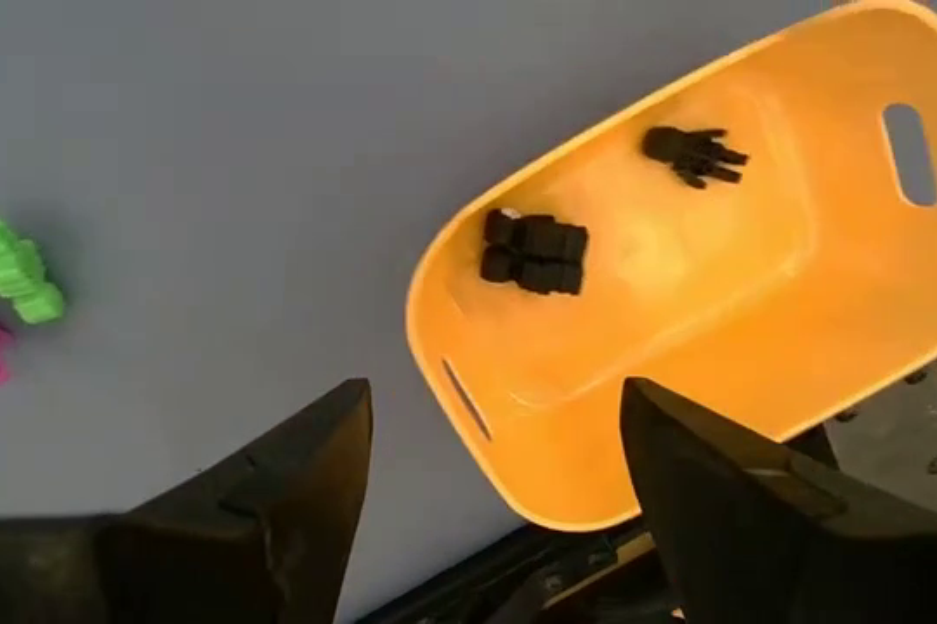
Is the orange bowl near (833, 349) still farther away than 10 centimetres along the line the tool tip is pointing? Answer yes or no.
no
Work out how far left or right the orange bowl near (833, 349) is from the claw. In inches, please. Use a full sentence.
The left/right displacement of the orange bowl near (833, 349) relative to the tool tip is 4.4 inches to the right.
